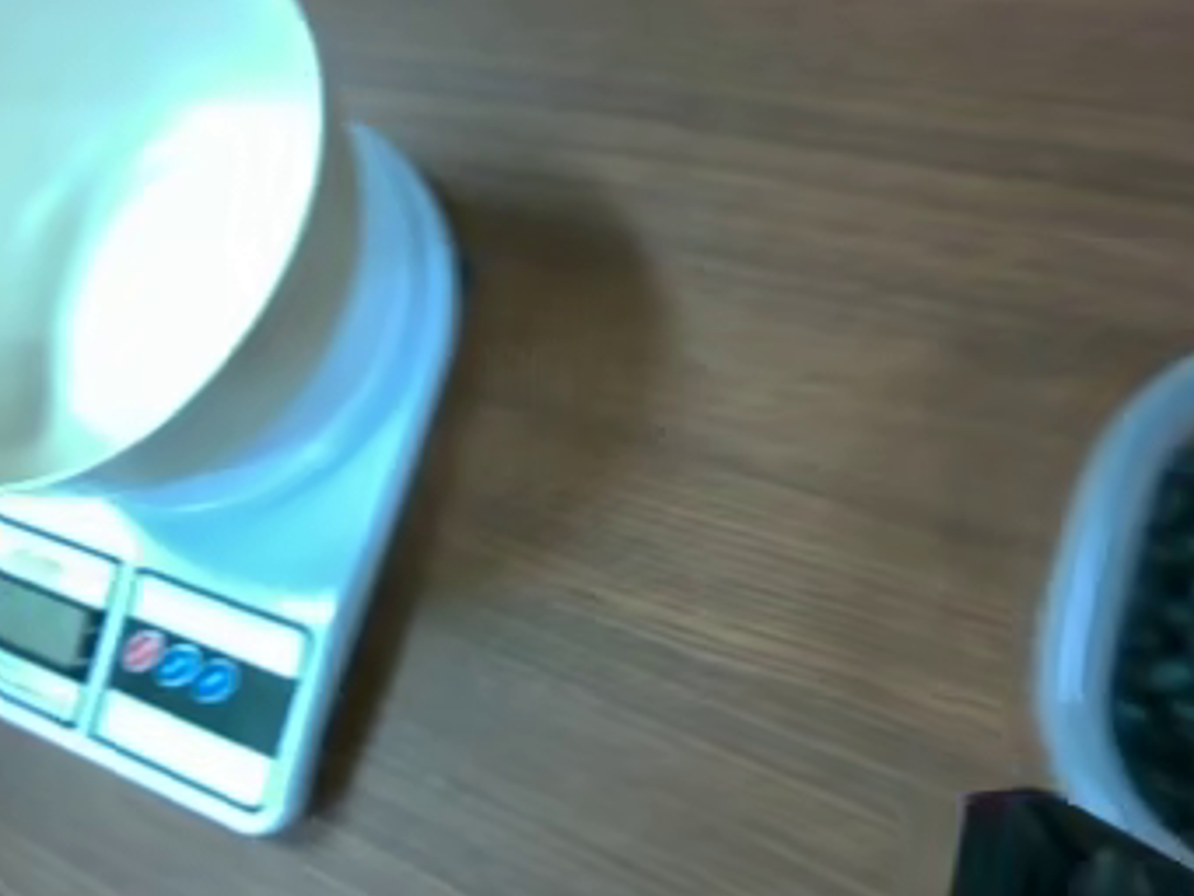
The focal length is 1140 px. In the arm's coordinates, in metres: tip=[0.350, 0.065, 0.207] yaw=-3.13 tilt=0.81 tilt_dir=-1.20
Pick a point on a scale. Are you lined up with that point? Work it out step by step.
Scale: pixel (152, 607)
Where the gripper would land if it went straight down: (742, 812)
Error right in the picture: about -0.172 m
Error up in the picture: about 0.059 m
Picture right, in the arm's axes = (cos(yaw), sin(yaw)) = (cos(-3.13), sin(-3.13)) = (-1.000, -0.012)
Picture up, in the arm's axes = (-sin(yaw), cos(yaw)) = (0.012, -1.000)
Move = error right * picture right + error up * picture up = -0.172 * (-1.000, -0.012) + 0.059 * (0.012, -1.000) = (0.173, -0.057) m
Goal = tip + move = (0.350, 0.065) + (0.173, -0.057) = (0.523, 0.008) m
Length of the move = sqrt(0.173^2 + (-0.057)^2) = 0.182 m
Lined up (within 0.02 m)? 0.182 >= 0.02, so no
